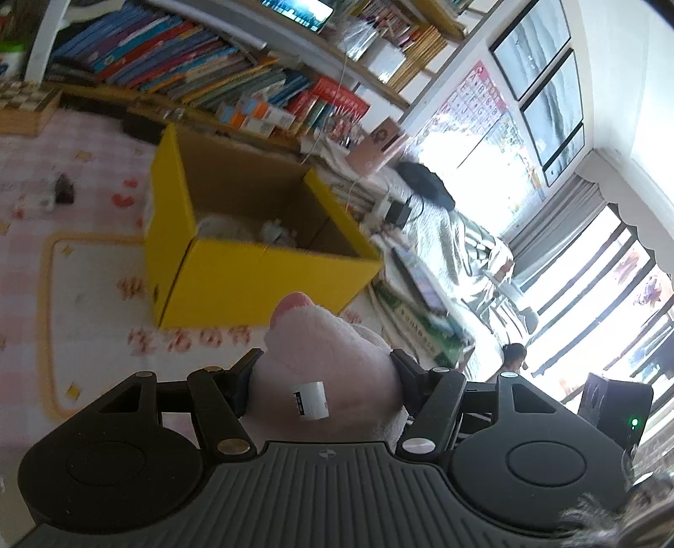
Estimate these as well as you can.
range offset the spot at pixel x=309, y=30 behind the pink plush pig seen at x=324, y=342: 40 centimeters
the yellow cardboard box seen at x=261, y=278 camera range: 28 centimeters
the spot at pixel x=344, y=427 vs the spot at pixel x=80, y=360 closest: The spot at pixel x=344, y=427
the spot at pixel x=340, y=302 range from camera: 40 centimeters
